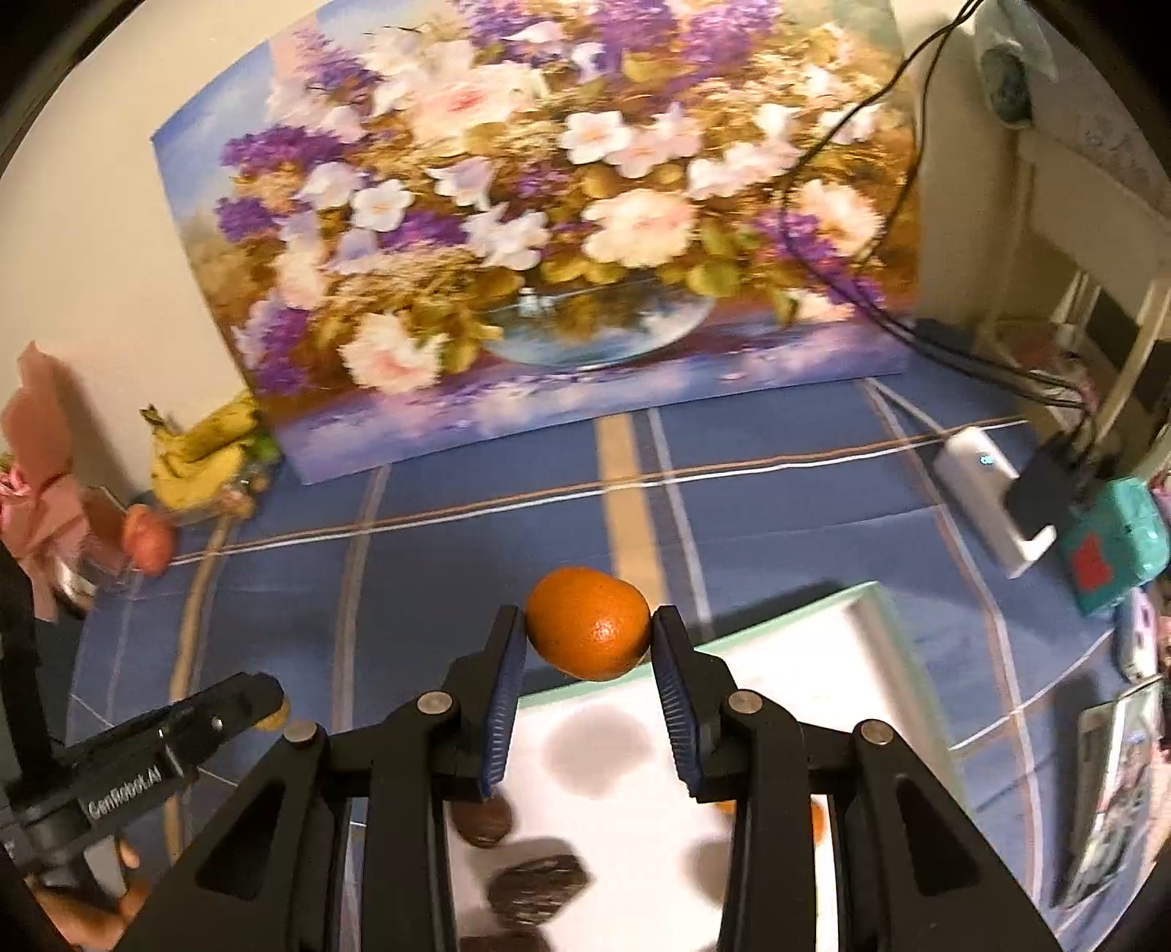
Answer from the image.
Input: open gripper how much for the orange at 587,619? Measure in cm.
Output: 3.5 centimetres
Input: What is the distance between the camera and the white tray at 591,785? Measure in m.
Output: 0.206 metres
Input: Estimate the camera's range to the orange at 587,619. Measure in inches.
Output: 4.3 inches
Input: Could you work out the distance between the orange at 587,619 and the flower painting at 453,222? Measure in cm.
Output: 26.9 centimetres
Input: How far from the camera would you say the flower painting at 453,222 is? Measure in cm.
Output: 24.7 centimetres
